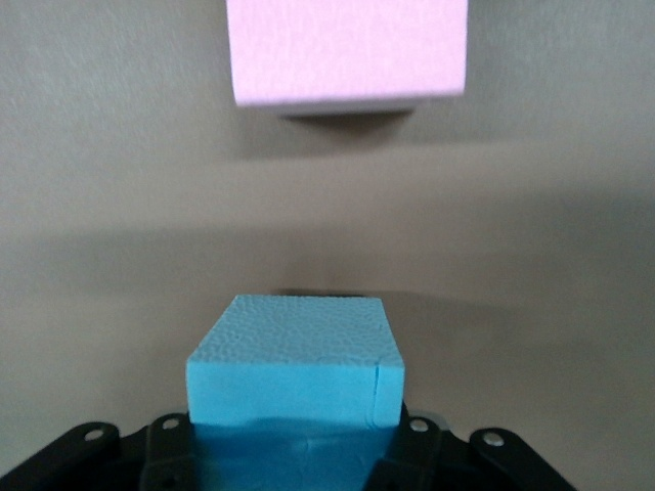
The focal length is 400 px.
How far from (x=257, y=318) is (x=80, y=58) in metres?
0.126

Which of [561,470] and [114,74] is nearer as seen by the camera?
[114,74]

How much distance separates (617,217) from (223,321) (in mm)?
164

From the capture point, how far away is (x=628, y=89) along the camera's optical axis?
0.152 m

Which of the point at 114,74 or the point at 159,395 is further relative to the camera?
the point at 159,395

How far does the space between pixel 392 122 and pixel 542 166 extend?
0.065m

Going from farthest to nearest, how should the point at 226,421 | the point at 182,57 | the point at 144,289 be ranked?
the point at 144,289, the point at 182,57, the point at 226,421

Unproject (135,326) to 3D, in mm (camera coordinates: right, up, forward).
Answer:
(-92, -36, 186)

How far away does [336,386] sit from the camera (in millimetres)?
108

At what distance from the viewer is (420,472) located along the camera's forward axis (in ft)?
0.290

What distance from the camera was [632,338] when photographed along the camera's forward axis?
17.9cm

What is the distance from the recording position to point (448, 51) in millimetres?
95

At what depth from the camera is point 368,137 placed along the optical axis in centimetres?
16.1

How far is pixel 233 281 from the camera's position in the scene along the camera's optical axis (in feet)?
0.585

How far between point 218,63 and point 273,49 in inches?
2.78

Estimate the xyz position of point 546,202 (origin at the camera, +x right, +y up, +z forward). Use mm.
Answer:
(90, 20, 165)

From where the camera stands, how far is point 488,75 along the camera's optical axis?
15.3cm

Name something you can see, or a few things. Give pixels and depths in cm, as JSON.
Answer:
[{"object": "light blue foam cube", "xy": [296, 360], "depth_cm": 10.9}]
